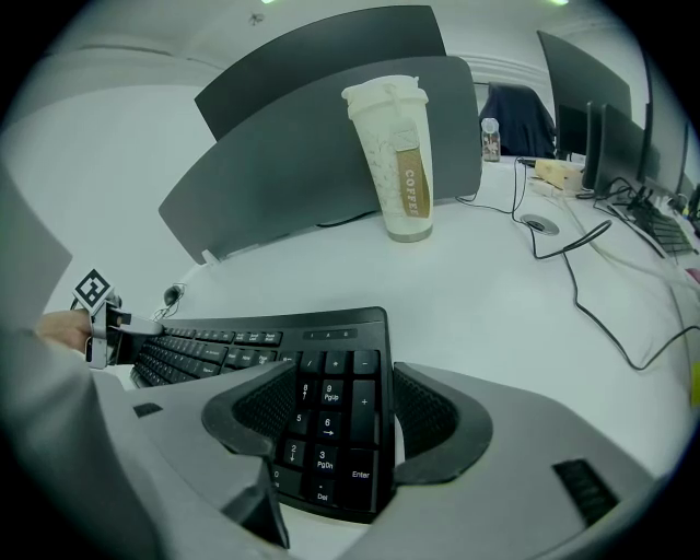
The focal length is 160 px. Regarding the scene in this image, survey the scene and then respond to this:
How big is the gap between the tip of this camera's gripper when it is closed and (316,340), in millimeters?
23

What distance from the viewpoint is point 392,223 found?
0.695 ft

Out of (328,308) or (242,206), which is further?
(242,206)

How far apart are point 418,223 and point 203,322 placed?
28.3 cm

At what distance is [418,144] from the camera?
0.386ft

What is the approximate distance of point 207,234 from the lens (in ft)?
1.217

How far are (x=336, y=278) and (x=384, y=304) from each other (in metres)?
0.077

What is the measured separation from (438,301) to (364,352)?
0.084m

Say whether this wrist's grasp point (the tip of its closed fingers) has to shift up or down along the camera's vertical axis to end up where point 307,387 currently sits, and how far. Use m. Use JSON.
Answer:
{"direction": "down", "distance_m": 0.022}

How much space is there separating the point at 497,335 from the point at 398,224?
16.4cm

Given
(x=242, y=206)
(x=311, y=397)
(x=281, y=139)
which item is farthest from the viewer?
(x=242, y=206)

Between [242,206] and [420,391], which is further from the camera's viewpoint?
[242,206]

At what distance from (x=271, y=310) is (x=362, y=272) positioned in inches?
4.97

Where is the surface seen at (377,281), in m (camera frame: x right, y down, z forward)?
(0.035, 0.001, 0.184)

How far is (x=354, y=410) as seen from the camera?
9.1 centimetres

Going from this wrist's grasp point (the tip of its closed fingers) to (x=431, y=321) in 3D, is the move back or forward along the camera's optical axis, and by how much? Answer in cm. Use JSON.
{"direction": "forward", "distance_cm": 2.4}

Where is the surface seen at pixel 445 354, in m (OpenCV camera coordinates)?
(0.074, 0.055, 0.107)

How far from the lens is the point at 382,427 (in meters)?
0.085

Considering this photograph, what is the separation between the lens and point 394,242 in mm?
230

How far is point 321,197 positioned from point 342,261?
0.152 metres

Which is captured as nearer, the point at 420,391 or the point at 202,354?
the point at 420,391

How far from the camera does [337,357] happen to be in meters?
0.110

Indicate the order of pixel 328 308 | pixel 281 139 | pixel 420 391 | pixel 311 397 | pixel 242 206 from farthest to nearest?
pixel 242 206, pixel 281 139, pixel 328 308, pixel 311 397, pixel 420 391

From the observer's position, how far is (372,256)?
0.723 feet

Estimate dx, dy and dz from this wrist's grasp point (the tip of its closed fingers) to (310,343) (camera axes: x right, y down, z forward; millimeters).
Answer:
(-21, -5, 13)

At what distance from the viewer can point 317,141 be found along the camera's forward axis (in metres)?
0.220

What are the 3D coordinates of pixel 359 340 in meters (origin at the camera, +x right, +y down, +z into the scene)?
(0.009, 0.045, 0.118)
